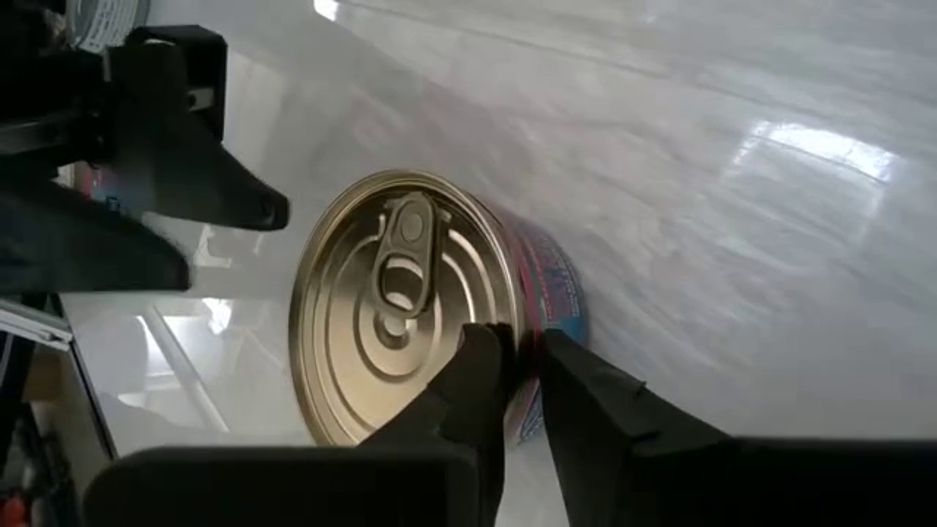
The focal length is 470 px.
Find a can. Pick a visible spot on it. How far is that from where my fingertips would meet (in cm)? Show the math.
Where the fingertips would meet: pixel (522, 347), depth ≈ 10.9 cm
Can: pixel (425, 262), depth ≈ 11.6 cm
Ahead = object depth − fingertip depth = 11.6 − 10.9 = 0.7 cm
Right of the fingertips ≈ -2.3 cm
Down from the fingertips ≈ -2.0 cm
Straight-line distance = √(ahead² + right² + down²) = √(0.7² + (-2.3)² + (-2.0)²) = 3.1 cm
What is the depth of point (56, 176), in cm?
16.9
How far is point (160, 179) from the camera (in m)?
0.163
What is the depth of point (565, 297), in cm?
12.7
